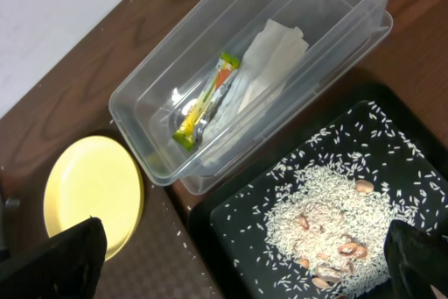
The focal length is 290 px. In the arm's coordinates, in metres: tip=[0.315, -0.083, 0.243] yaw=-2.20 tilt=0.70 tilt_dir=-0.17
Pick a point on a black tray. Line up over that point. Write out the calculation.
Black tray: at (213, 231)
Spot straight below the gripper: (318, 209)
Offset right in the picture ≈ -0.131 m
Offset up in the picture ≈ -0.030 m
Picture right, in the arm's axes = (cos(yaw), sin(yaw)) = (cos(-2.20), sin(-2.20)) = (-0.589, -0.808)
Picture up, in the arm's axes = (-sin(yaw), cos(yaw)) = (0.808, -0.589)
Move = offset right × picture right + offset up × picture up = -0.131 × (-0.589, -0.808) + (-0.030) × (0.808, -0.589) = (0.053, 0.124) m
Goal = tip + move = (0.315, -0.083) + (0.053, 0.124) = (0.368, 0.041) m
Length of the move = √(0.053² + 0.124²) = 0.135 m
Lined up before the move (within 0.02 m)? 0.135 ≥ 0.02, so no
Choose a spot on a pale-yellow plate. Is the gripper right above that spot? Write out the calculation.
Pale-yellow plate: at (93, 186)
Spot straight below the gripper: (318, 209)
Offset right in the picture ≈ -0.336 m
Offset up in the picture ≈ 0.027 m
Picture right, in the arm's axes = (cos(yaw), sin(yaw)) = (cos(-2.20), sin(-2.20)) = (-0.589, -0.808)
Picture up, in the arm's axes = (-sin(yaw), cos(yaw)) = (0.808, -0.589)
Move = offset right × picture right + offset up × picture up = -0.336 × (-0.589, -0.808) + 0.027 × (0.808, -0.589) = (0.220, 0.256) m
Goal = tip + move = (0.315, -0.083) + (0.220, 0.256) = (0.535, 0.173) m
Length of the move = √(0.220² + 0.256²) = 0.338 m
Lined up (within 0.02 m)? 0.338 ≥ 0.02, so no
